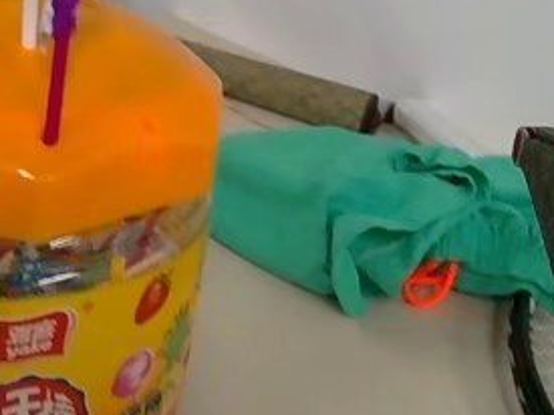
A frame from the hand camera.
Estimate how far from the lens pixel [89, 202] is. -> 19.3cm
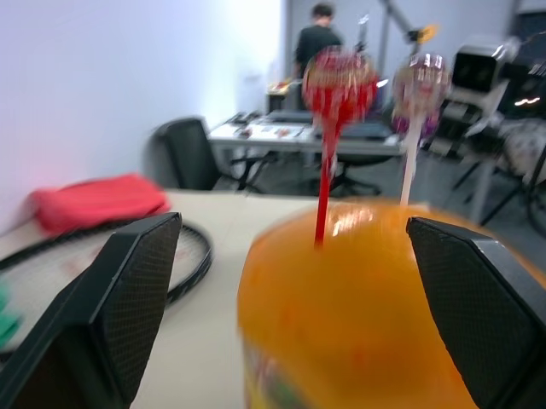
Estimate how far from the lens pixel [531, 314] is. -> 5.9cm
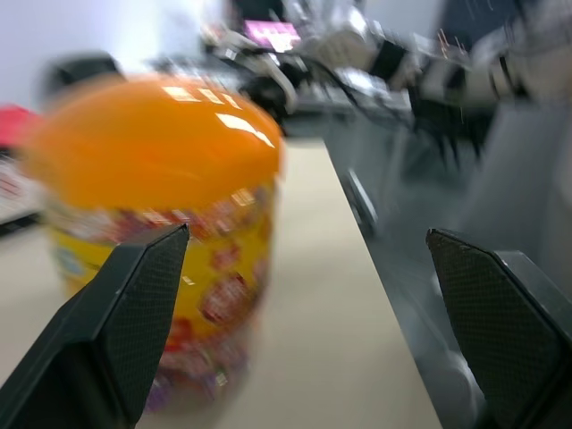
Estimate how far from the lens pixel [468, 340] is. -> 8.1cm
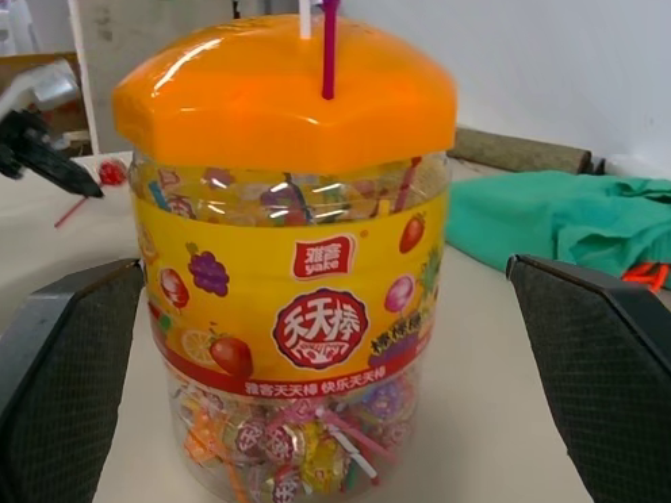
Estimate how far from the lens pixel [72, 218] is. -> 55.1cm
